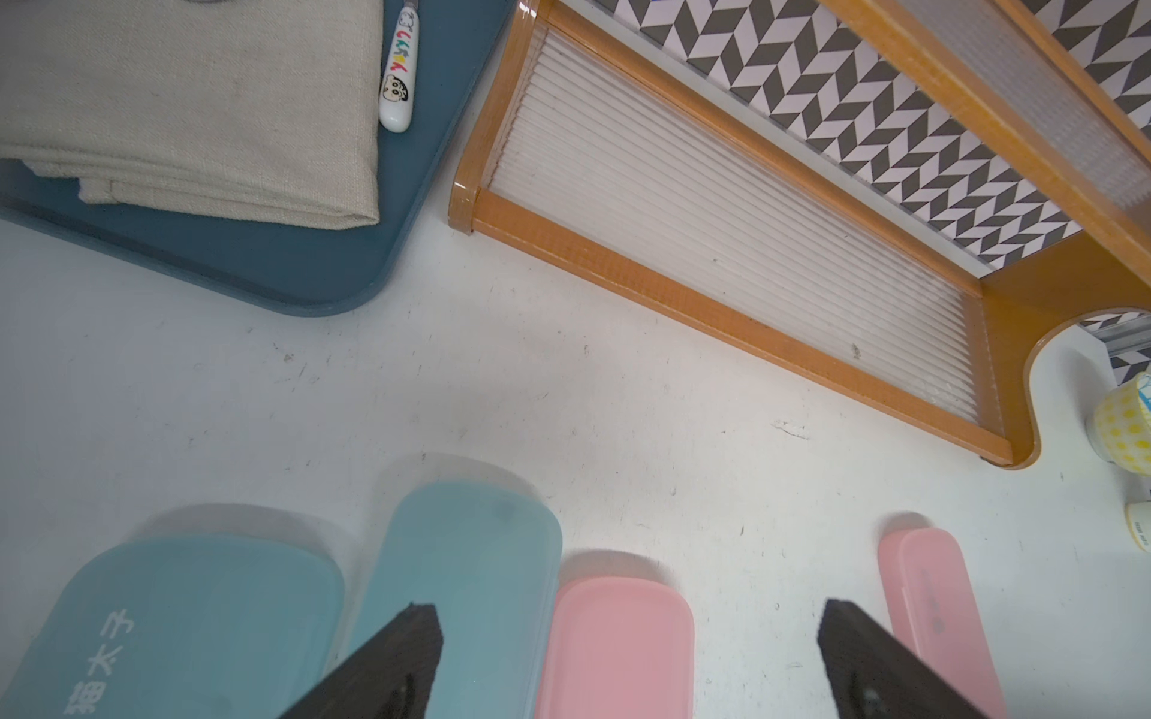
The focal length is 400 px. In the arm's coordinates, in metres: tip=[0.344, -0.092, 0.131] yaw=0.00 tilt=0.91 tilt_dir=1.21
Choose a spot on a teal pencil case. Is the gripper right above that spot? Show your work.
Teal pencil case: at (473, 561)
Spot straight below the gripper: (513, 581)
Error right in the picture ~ -0.020 m
Error up in the picture ~ 0.009 m
Picture right, in the arm's axes = (cos(yaw), sin(yaw)) = (cos(0.00), sin(0.00)) = (1.000, 0.000)
Picture up, in the arm's axes = (-sin(yaw), cos(yaw)) = (0.000, 1.000)
Move = error right * picture right + error up * picture up = -0.020 * (1.000, 0.000) + 0.009 * (0.000, 1.000) = (-0.020, 0.009) m
New position = tip + move = (0.344, -0.092) + (-0.020, 0.009) = (0.324, -0.083) m
Length of the move = sqrt((-0.020)**2 + 0.009**2) = 0.022 m
Lined up (within 0.02 m)? 0.022 >= 0.02, so no
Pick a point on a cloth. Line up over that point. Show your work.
Cloth: at (187, 112)
Spot straight below the gripper: (513, 581)
Error right in the picture ~ -0.163 m
Error up in the picture ~ 0.185 m
Picture right, in the arm's axes = (cos(yaw), sin(yaw)) = (cos(0.00), sin(0.00)) = (1.000, 0.000)
Picture up, in the arm's axes = (-sin(yaw), cos(yaw)) = (0.000, 1.000)
Move = error right * picture right + error up * picture up = -0.163 * (1.000, 0.000) + 0.185 * (0.000, 1.000) = (-0.163, 0.185) m
New position = tip + move = (0.344, -0.092) + (-0.163, 0.185) = (0.181, 0.093) m
Length of the move = sqrt((-0.163)**2 + 0.185**2) = 0.247 m
Already lined up (within 0.02 m)? 0.247 >= 0.02, so no
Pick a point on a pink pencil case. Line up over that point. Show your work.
Pink pencil case: at (623, 646)
Spot straight below the gripper: (513, 581)
Error right in the picture ~ 0.059 m
Error up in the picture ~ -0.030 m
Picture right, in the arm's axes = (cos(yaw), sin(yaw)) = (cos(0.00), sin(0.00)) = (1.000, 0.000)
Picture up, in the arm's axes = (-sin(yaw), cos(yaw)) = (0.000, 1.000)
Move = error right * picture right + error up * picture up = 0.059 * (1.000, 0.000) + (-0.030) * (0.000, 1.000) = (0.059, -0.030) m
New position = tip + move = (0.344, -0.092) + (0.059, -0.030) = (0.403, -0.122) m
Length of the move = sqrt(0.059**2 + (-0.030)**2) = 0.066 m
Already lined up (within 0.02 m)? 0.066 >= 0.02, so no
